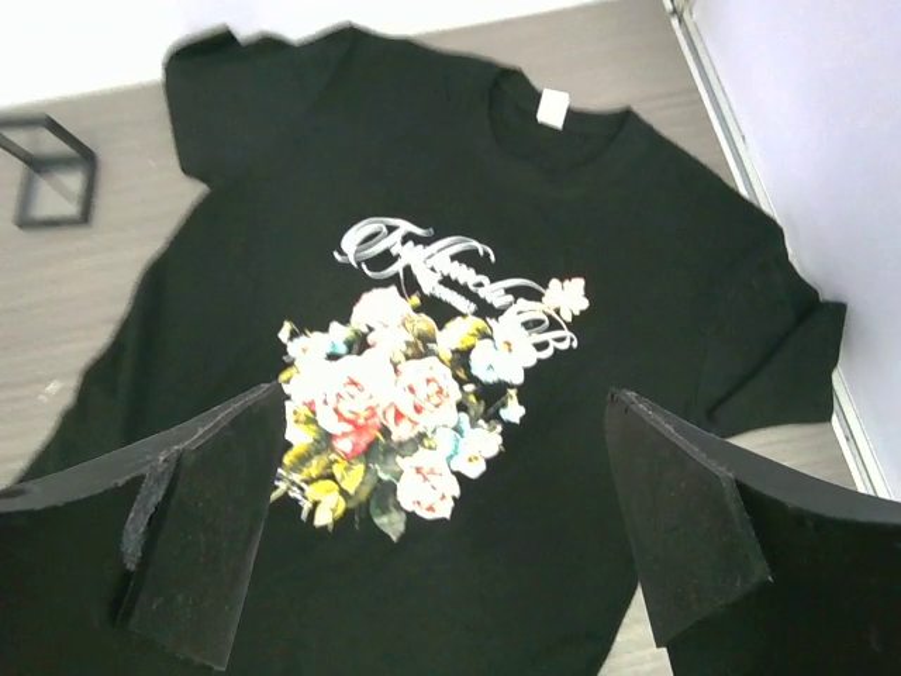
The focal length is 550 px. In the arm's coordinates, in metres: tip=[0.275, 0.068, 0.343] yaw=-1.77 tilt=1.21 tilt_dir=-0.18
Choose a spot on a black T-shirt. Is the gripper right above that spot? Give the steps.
Black T-shirt: pixel (368, 162)
Spot straight below the gripper: (472, 487)
Offset right in the image ≈ -0.101 m
Offset up in the image ≈ 0.311 m
Image right, in the arm's axes = (cos(yaw), sin(yaw)) = (cos(-1.77), sin(-1.77)) = (-0.198, -0.980)
Image up, in the arm's axes = (-sin(yaw), cos(yaw)) = (0.980, -0.198)
Move = offset right × image right + offset up × image up = -0.101 × (-0.198, -0.980) + 0.311 × (0.980, -0.198) = (0.325, 0.037) m
Target = tip + move = (0.275, 0.068) + (0.325, 0.037) = (0.600, 0.105) m
Distance to move = √(0.325² + 0.037²) = 0.327 m
Lined up (within 0.02 m)? 0.327 ≥ 0.02, so no
